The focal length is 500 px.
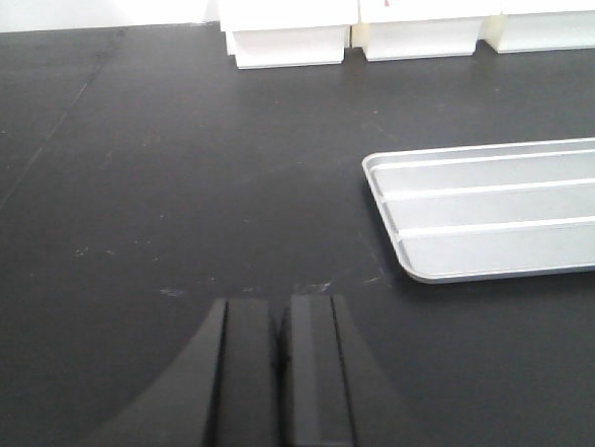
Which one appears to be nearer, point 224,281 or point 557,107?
point 224,281

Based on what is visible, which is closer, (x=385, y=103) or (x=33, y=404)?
(x=33, y=404)

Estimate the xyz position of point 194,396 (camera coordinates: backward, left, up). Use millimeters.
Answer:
(-79, 16, -27)

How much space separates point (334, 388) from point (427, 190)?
0.314 meters

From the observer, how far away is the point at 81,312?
11.62 inches

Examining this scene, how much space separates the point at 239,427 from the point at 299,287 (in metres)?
0.231

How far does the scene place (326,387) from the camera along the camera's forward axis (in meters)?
0.086

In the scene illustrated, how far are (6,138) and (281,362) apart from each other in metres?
0.483

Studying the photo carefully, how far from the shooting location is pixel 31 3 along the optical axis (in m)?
0.728

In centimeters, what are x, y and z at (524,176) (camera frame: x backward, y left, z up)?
(-39.0, -17.3, 3.6)

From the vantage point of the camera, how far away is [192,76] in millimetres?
589

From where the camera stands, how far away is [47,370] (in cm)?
26.4

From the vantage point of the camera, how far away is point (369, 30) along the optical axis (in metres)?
0.579

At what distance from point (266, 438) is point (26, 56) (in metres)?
0.733

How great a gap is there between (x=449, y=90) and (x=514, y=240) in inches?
9.88

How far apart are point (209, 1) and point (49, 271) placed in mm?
562

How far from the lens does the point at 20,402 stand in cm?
24.9

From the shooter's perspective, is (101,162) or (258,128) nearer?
(101,162)

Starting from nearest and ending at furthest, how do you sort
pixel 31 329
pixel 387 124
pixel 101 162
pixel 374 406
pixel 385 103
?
1. pixel 374 406
2. pixel 31 329
3. pixel 101 162
4. pixel 387 124
5. pixel 385 103

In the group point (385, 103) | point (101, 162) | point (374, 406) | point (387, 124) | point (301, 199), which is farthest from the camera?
point (385, 103)

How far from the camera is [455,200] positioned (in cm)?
37.1

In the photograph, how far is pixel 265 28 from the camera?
0.554 metres

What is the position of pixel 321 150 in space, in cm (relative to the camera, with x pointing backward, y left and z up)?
(-44.1, -2.1, 6.4)
